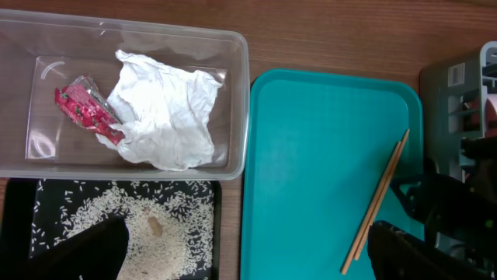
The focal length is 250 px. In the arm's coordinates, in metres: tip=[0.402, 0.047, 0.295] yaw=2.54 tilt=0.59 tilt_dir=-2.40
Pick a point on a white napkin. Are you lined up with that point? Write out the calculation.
White napkin: pixel (161, 99)
Where the gripper would land: (219, 185)
Gap right in the image ~ -0.089 m
Gap up in the image ~ 0.127 m
Image right, in the arm's axes = (cos(yaw), sin(yaw)) = (cos(2.54), sin(2.54)) = (-0.824, 0.566)
Image up, in the arm's axes = (-sin(yaw), cos(yaw)) = (-0.566, -0.824)
Move = gap right * image right + gap up * image up = -0.089 * (-0.824, 0.566) + 0.127 * (-0.566, -0.824) = (0.001, -0.155) m
Goal = tip + move = (0.402, 0.047) + (0.001, -0.155) = (0.403, -0.108) m
Distance to move = sqrt(0.001**2 + (-0.155)**2) = 0.155 m
Lined up (within 0.02 m)? 0.155 >= 0.02, so no
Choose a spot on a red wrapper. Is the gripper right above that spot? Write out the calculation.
Red wrapper: pixel (80, 101)
Where the gripper would land: (219, 185)
Gap right in the image ~ -0.194 m
Gap up in the image ~ 0.116 m
Image right, in the arm's axes = (cos(yaw), sin(yaw)) = (cos(2.54), sin(2.54)) = (-0.824, 0.566)
Image up, in the arm's axes = (-sin(yaw), cos(yaw)) = (-0.566, -0.824)
Move = gap right * image right + gap up * image up = -0.194 * (-0.824, 0.566) + 0.116 * (-0.566, -0.824) = (0.094, -0.205) m
Goal = tip + move = (0.402, 0.047) + (0.094, -0.205) = (0.496, -0.158) m
Distance to move = sqrt(0.094**2 + (-0.205)**2) = 0.226 m
Lined up (within 0.02 m)? 0.226 >= 0.02, so no
